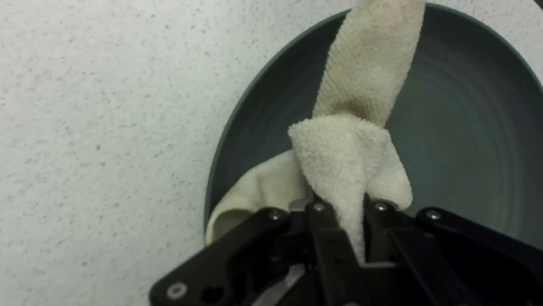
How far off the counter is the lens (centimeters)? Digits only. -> 19.9
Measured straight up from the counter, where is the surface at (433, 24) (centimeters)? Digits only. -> 1.8
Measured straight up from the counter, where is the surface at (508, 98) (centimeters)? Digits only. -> 1.6
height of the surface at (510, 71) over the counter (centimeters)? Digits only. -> 2.7
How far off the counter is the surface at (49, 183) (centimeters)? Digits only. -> 0.0
